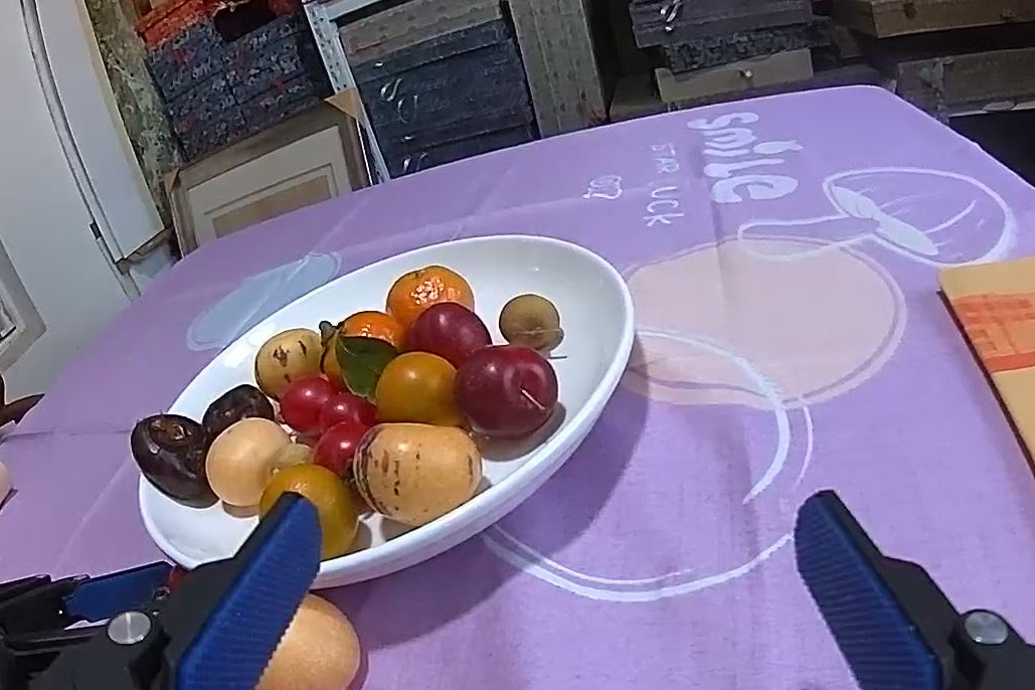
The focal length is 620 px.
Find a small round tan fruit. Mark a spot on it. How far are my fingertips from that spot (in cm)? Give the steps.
Where the fingertips would meet: pixel (561, 503), depth ≈ 12.9 cm
Small round tan fruit: pixel (529, 320), depth ≈ 30.0 cm
Ahead = object depth - fingertip depth = 30.0 - 12.9 = 17.1 cm
Right of the fingertips ≈ -1.4 cm
Down from the fingertips ≈ -4.3 cm
Straight-line distance = sqrt(ahead^2 + right^2 + down^2) = sqrt(17.1^2 + (-1.4)^2 + (-4.3)^2) = 17.7 cm
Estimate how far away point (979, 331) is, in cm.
23.1
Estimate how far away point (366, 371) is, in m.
0.276
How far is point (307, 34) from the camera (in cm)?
135.6
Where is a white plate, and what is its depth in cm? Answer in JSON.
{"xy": [591, 298], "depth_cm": 30.7}
